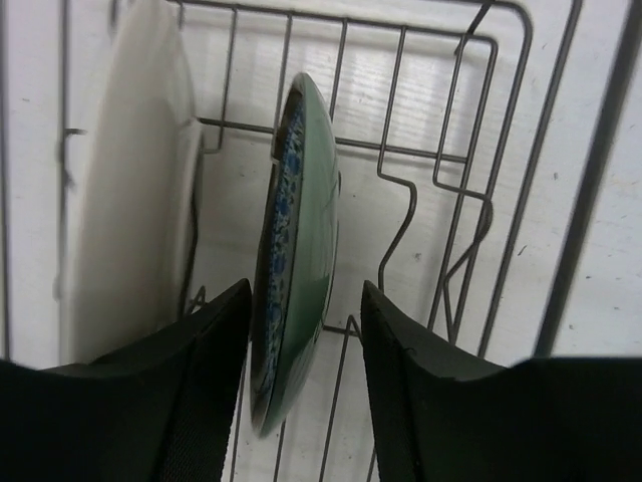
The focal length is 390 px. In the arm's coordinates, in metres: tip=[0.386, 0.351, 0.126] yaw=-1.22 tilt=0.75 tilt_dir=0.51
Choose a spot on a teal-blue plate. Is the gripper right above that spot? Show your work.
Teal-blue plate: pixel (301, 231)
Where the gripper would land: (304, 290)
Gap right in the picture ≈ 0.004 m
Gap up in the picture ≈ 0.025 m
Picture right, in the arm's axes = (cos(yaw), sin(yaw)) = (cos(-1.22), sin(-1.22)) = (0.344, -0.939)
Picture up, in the arm's axes = (-sin(yaw), cos(yaw)) = (0.939, 0.344)
Move = gap right × picture right + gap up × picture up = 0.004 × (0.344, -0.939) + 0.025 × (0.939, 0.344) = (0.025, 0.005) m
Target = tip + move = (0.386, 0.351) + (0.025, 0.005) = (0.411, 0.356) m
Distance to move = √(0.025² + 0.005²) = 0.025 m
Lined up (within 0.02 m)? 0.025 ≥ 0.02, so no
